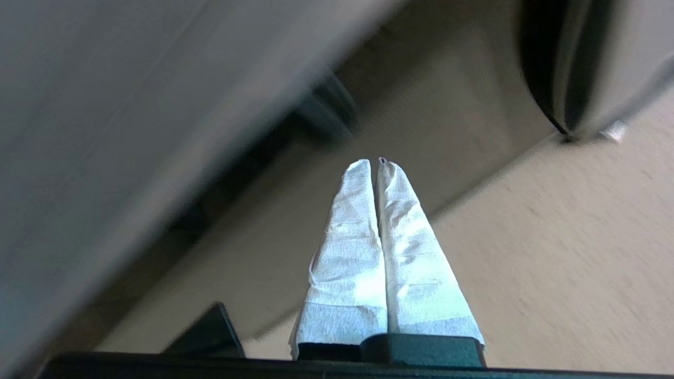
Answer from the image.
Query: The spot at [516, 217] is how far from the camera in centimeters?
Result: 29.4
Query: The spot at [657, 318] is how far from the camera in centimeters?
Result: 24.4
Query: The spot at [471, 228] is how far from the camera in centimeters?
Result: 31.1
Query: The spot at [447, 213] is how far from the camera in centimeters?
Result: 32.5
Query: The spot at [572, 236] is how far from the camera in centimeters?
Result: 27.3
